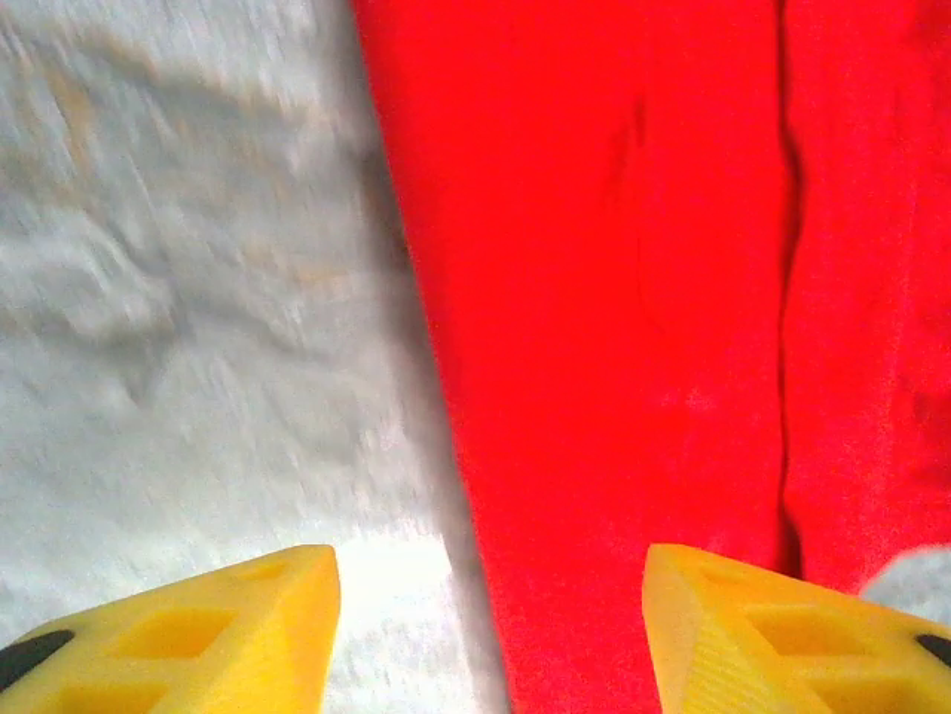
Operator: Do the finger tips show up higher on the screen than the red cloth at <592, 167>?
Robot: No.
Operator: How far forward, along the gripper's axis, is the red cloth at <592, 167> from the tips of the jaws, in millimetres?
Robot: The approach-axis offset between the TCP and the red cloth at <592, 167> is 97 mm.
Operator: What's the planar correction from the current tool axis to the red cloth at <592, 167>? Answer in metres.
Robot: To line the gripper up with the red cloth at <592, 167> in its own frame, it should move 0.027 m to the right and 0.050 m up.
